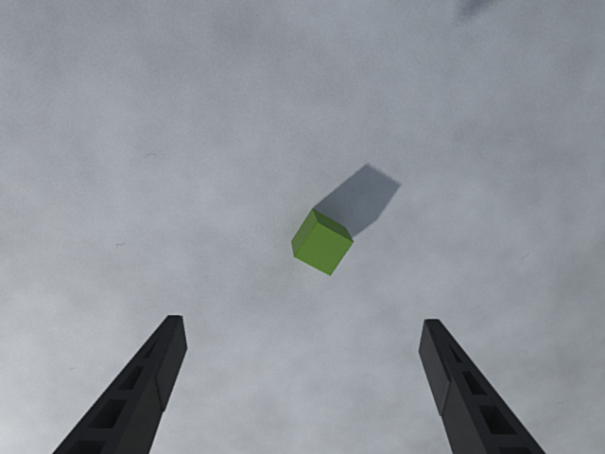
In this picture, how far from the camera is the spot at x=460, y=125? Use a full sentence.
The spot at x=460, y=125 appears at a camera distance of 20.8cm.

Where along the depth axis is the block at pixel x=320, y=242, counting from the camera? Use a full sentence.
The distance between the camera and the block at pixel x=320, y=242 comes out to 19.9cm.

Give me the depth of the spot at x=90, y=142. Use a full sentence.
Seen from the camera, the spot at x=90, y=142 lies at a depth of 19.3cm.

